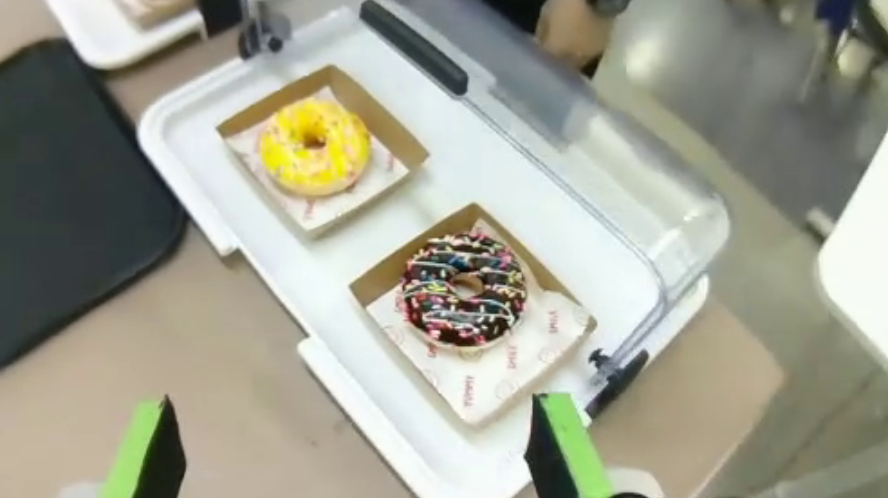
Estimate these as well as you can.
### To pick up the yellow donut seen at (313, 145), how wide is it across?
Options: 9 centimetres | 39 centimetres | 19 centimetres | 4 centimetres
9 centimetres

### Estimate the distance that separates the black tray seen at (31, 210) and the yellow donut seen at (313, 145).
Options: 27 centimetres | 49 centimetres | 89 centimetres
27 centimetres

### How far off is the yellow donut seen at (313, 145) from whoever took this picture?
Options: 57 centimetres | 31 centimetres | 104 centimetres | 190 centimetres
57 centimetres

